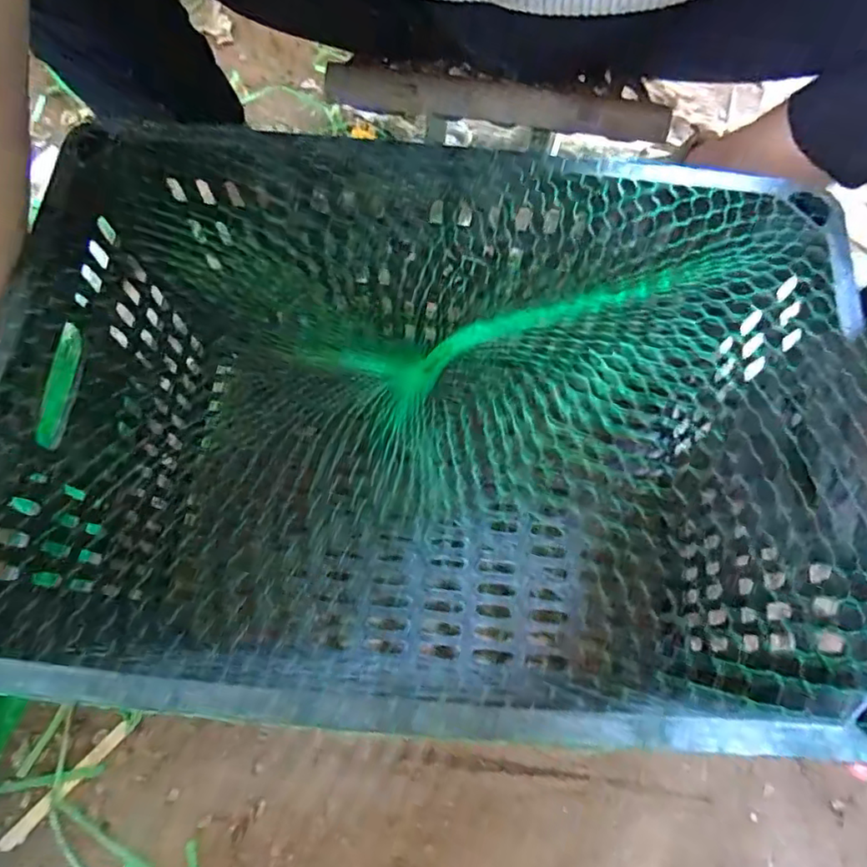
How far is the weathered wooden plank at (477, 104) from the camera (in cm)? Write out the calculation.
Endpoints: (323, 87), (667, 140)
Actual size ≈ 27.8 cm
Apparent size = √((667 − 323)² + (140 − 87)²) = 348 px
Focal length ≈ 570 px
Depth = focal length × actual size ÷ apparent size = 570 × 27.8 ÷ 348 = 45.5 cm
